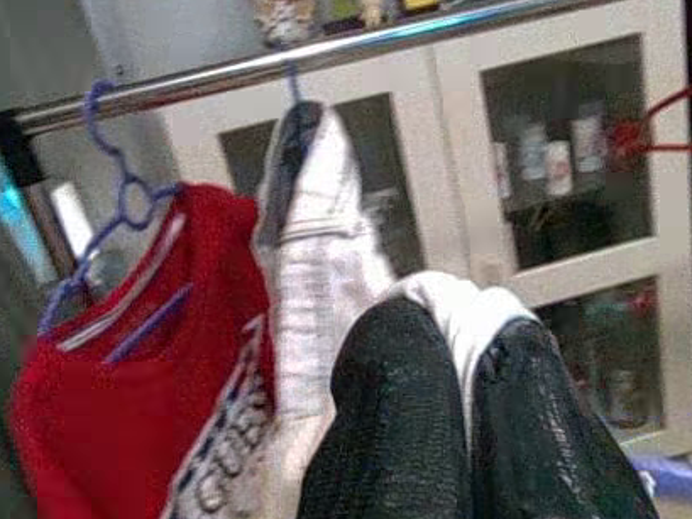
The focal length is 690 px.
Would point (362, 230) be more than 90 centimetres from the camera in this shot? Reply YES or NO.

NO

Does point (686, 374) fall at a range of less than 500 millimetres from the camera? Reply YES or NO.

NO

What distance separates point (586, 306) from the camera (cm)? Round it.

I'd estimate 104 centimetres.

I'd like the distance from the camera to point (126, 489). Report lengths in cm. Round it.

Point (126, 489) sits about 48 centimetres away.

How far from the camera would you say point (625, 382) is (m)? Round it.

Its depth is about 1.09 metres.

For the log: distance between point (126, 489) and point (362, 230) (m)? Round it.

Just about 0.25 metres.

